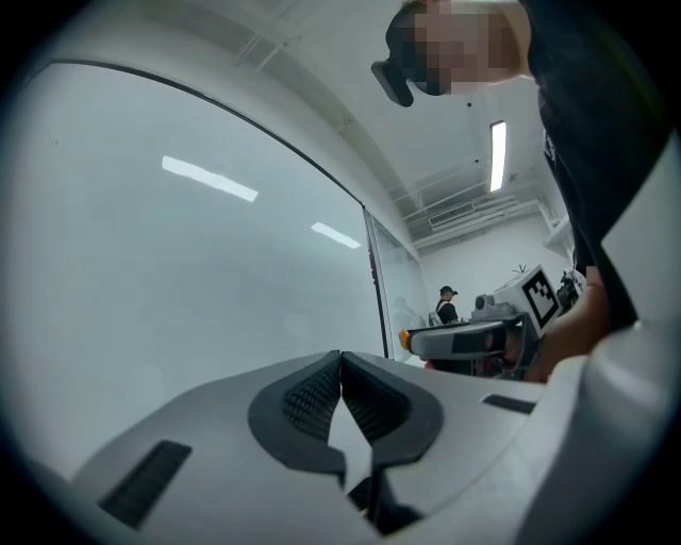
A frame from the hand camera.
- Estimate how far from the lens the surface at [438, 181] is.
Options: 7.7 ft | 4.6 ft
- 7.7 ft
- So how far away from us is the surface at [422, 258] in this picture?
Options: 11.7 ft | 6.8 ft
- 11.7 ft
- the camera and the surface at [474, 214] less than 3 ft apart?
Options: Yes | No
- No
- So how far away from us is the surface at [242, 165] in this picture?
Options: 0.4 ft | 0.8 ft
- 0.8 ft
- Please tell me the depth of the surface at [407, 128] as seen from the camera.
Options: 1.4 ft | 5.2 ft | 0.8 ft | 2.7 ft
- 5.2 ft
